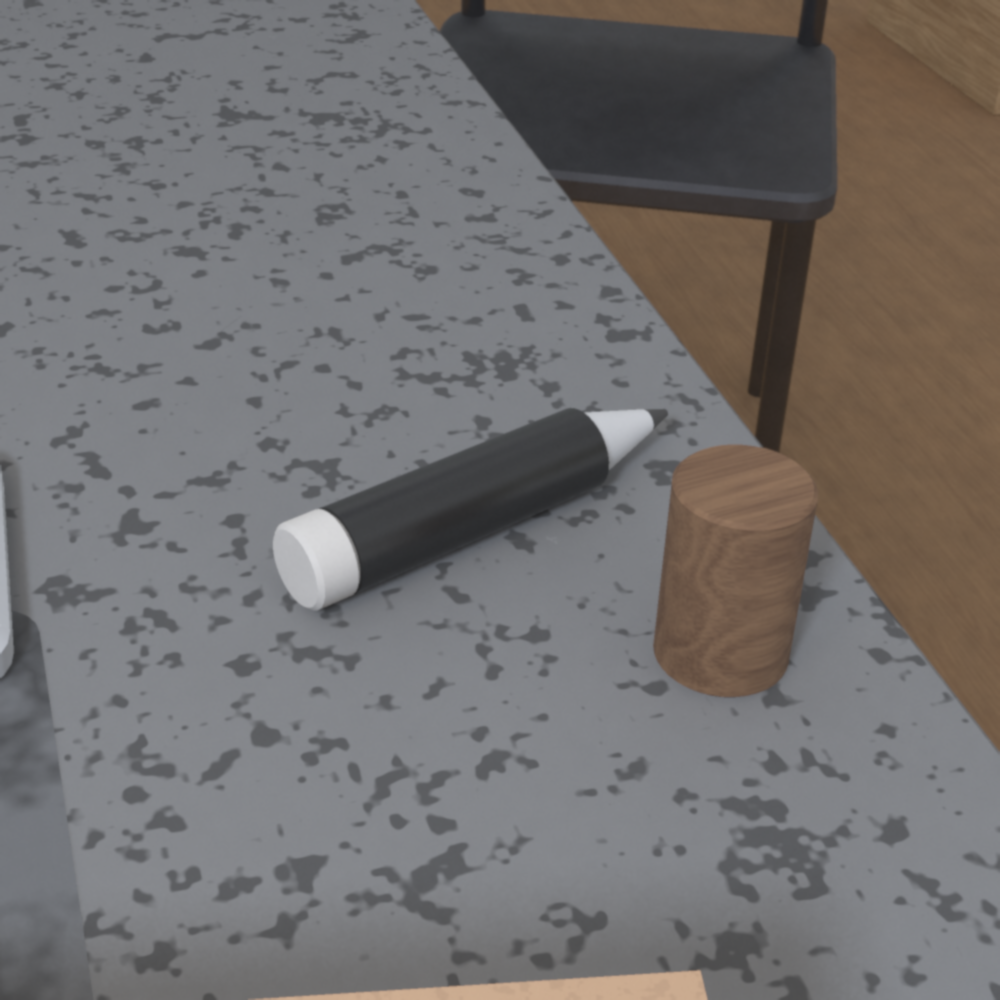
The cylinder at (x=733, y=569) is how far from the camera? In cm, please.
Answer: Its depth is about 29.4 centimetres.
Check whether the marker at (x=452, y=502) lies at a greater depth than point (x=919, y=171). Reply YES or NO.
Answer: NO
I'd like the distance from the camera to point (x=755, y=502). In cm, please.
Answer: I'd estimate 29.4 centimetres.
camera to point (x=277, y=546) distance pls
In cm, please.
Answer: I'd say 32.8 centimetres.
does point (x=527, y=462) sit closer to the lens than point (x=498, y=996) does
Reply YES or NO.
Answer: NO
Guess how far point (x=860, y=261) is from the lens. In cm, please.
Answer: That's 243.1 centimetres.
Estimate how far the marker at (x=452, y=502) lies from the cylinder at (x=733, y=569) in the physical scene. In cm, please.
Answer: Roughly 6.5 centimetres.
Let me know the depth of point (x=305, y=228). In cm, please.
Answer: Close to 46.0 centimetres.
